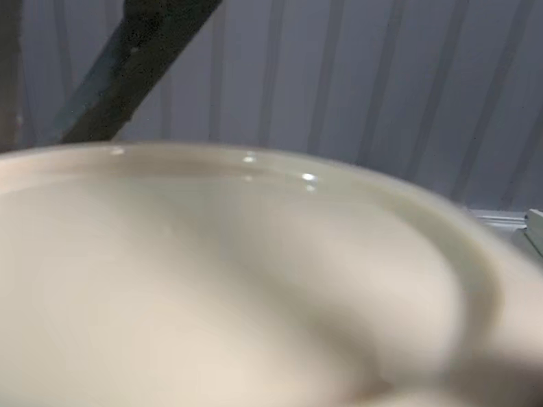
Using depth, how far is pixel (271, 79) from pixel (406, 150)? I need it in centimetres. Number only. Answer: 17.2
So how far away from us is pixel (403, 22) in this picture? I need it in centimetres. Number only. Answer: 50.8
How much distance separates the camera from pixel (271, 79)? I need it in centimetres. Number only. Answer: 52.1
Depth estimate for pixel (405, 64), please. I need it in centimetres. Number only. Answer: 52.9
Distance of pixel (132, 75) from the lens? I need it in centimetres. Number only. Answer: 9.7
